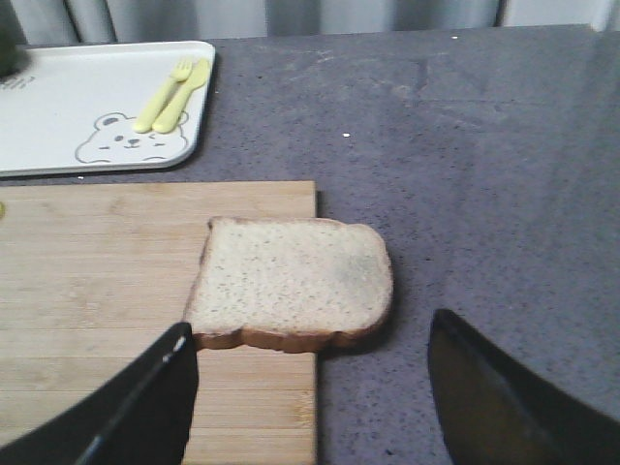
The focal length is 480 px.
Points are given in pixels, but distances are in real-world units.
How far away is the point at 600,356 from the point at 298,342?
19.5 centimetres

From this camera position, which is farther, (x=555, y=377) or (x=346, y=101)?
(x=346, y=101)

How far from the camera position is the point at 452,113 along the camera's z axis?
51.9 cm

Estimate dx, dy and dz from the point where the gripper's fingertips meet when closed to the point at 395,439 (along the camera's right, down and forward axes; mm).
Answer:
(49, 95, 163)

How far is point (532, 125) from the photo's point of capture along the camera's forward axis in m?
0.50

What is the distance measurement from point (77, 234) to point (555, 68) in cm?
55.7

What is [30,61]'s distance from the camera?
0.64 m

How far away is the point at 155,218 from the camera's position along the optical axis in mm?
398

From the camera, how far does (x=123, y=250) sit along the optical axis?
375mm

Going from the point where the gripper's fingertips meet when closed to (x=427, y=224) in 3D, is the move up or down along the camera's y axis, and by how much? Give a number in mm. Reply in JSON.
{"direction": "up", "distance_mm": 30}

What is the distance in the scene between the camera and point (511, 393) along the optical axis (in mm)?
77

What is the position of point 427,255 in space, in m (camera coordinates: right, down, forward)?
(0.096, 0.027, 0.378)

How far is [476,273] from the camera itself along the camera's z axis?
36.2 centimetres

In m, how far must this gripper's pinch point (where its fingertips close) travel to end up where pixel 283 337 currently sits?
0.18

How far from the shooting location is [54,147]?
498mm

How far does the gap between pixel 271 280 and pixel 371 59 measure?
1.306 ft

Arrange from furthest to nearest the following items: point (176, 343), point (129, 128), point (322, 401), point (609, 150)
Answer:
point (129, 128) → point (609, 150) → point (322, 401) → point (176, 343)

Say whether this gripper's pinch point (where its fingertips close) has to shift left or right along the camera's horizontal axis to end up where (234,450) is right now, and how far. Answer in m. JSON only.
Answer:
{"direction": "left", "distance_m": 0.043}

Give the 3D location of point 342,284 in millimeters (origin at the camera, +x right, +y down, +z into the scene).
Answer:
(24, 42, 321)

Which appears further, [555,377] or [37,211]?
[37,211]

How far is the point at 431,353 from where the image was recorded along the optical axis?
11.2 cm

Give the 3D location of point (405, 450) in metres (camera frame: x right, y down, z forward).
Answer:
(0.056, 0.131, 0.275)

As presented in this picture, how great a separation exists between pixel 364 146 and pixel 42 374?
1.104 feet

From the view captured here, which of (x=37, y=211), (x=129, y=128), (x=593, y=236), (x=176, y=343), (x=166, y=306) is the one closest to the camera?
(x=176, y=343)

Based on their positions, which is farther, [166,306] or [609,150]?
[609,150]

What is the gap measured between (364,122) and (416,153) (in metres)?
0.07

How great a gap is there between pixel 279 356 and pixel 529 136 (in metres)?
0.35
